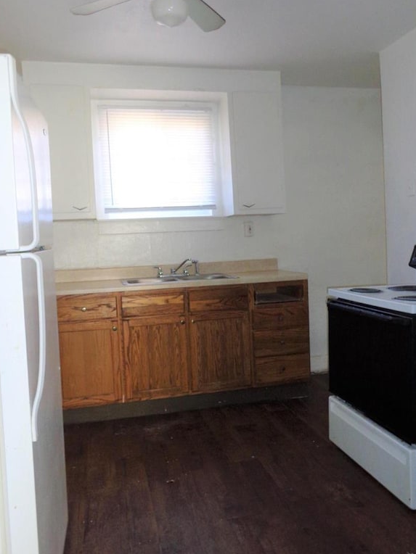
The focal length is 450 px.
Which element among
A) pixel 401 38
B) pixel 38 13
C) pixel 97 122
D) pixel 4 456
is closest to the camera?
pixel 4 456

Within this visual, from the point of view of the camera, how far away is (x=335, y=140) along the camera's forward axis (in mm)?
3852

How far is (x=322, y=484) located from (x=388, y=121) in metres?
2.33

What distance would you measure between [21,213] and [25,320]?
28cm

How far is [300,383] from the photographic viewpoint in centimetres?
336

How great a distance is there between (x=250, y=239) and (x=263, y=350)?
0.97 m

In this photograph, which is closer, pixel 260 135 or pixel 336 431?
pixel 336 431

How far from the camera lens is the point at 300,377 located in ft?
10.7

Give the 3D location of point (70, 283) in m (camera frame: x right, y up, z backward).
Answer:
(-0.99, -0.04, -3.27)

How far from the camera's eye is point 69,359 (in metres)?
2.86

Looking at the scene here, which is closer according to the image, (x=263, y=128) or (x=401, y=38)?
(x=401, y=38)

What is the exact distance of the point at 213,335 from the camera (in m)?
3.09

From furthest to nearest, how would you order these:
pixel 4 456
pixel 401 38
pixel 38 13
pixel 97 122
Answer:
pixel 97 122 > pixel 401 38 > pixel 38 13 > pixel 4 456

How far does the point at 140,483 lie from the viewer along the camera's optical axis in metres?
2.20

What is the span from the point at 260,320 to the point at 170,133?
5.26 feet

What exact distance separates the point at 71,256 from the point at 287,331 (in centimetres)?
167

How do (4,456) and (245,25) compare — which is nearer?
(4,456)

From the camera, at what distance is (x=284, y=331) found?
3.21 meters

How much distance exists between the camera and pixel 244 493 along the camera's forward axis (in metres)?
2.08

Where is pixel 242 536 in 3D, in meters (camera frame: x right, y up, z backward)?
(0.13, -1.00, -1.78)

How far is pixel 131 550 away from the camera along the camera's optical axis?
1.72 m

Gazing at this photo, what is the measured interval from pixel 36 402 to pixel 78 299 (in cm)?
173

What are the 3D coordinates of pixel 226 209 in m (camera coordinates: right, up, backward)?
(0.14, 0.53, -3.53)
